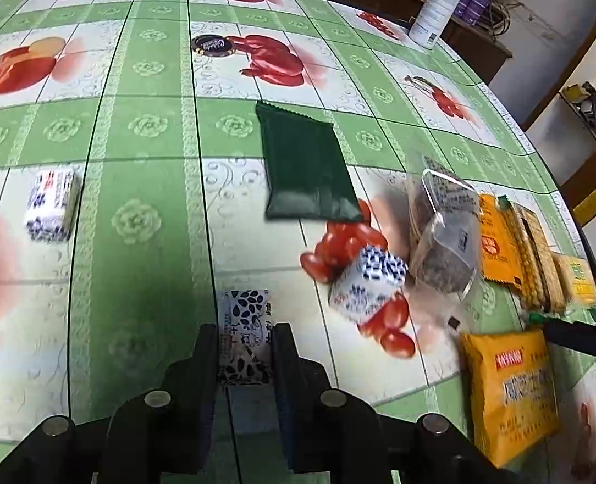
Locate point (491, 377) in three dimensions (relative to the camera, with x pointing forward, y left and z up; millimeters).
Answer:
(141, -100, -66)

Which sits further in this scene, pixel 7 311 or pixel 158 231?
pixel 158 231

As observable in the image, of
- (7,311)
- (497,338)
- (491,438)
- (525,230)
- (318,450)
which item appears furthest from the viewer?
(525,230)

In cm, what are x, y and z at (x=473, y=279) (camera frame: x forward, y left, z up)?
(15.5, -9.0, -1.8)

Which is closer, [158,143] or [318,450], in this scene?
[318,450]

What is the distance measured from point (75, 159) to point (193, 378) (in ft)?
0.436

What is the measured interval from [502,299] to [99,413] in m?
0.235

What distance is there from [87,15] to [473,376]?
41.4cm

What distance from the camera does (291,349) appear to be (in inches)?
3.99

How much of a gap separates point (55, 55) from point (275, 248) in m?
0.228

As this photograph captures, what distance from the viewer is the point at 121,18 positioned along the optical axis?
23.1cm

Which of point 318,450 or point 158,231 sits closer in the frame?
point 318,450

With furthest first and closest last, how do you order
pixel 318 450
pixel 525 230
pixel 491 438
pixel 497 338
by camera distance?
pixel 525 230
pixel 497 338
pixel 491 438
pixel 318 450

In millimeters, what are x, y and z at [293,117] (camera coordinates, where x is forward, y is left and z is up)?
(206, 1, 79)

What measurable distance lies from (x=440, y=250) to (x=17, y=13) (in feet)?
1.437

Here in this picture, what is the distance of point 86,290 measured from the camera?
0.115 metres

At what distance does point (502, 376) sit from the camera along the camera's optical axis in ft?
0.464

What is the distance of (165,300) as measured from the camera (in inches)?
4.94

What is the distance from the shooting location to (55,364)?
0.314ft

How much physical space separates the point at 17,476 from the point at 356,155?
0.225 m

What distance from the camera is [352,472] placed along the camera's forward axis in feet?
0.178

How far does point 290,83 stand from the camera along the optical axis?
0.239 metres

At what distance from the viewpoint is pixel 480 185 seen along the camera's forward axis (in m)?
0.262
